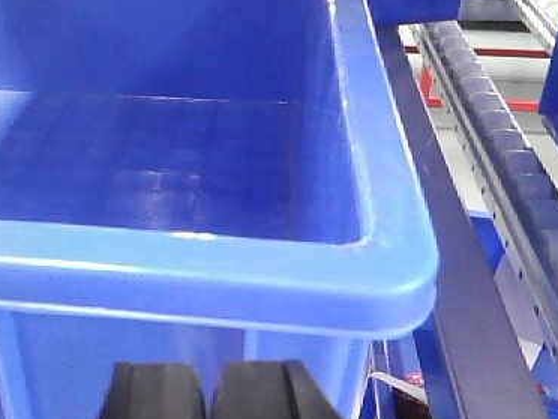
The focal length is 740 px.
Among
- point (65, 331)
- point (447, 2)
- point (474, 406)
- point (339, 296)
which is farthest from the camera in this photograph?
point (447, 2)

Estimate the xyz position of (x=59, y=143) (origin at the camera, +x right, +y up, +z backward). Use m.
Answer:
(-0.170, 0.052, -0.563)

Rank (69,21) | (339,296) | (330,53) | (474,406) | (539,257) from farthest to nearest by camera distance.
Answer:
(69,21) > (539,257) > (474,406) > (330,53) > (339,296)

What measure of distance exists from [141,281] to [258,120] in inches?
17.72

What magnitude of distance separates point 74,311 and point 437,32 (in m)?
0.72

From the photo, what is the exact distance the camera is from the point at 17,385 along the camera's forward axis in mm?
205

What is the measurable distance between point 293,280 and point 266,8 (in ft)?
1.53

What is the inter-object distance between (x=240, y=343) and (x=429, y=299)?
0.156ft

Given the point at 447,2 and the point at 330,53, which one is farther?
the point at 447,2

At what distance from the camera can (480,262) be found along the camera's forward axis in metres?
0.47

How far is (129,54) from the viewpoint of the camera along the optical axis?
2.034 feet

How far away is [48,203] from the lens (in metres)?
0.49

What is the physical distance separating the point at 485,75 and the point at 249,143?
0.938 feet

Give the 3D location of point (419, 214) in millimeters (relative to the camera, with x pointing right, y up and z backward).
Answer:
(36, -1, -194)

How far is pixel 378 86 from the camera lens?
260 mm

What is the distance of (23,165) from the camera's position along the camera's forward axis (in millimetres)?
530

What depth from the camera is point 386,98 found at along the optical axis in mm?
251

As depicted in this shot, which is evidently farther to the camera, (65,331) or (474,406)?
(474,406)

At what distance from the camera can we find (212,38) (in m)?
0.61

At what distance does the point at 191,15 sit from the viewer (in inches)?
23.74

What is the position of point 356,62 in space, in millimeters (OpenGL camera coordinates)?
(28, 54, -276)

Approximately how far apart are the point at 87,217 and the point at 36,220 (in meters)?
0.03

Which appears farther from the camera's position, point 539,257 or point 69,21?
point 69,21
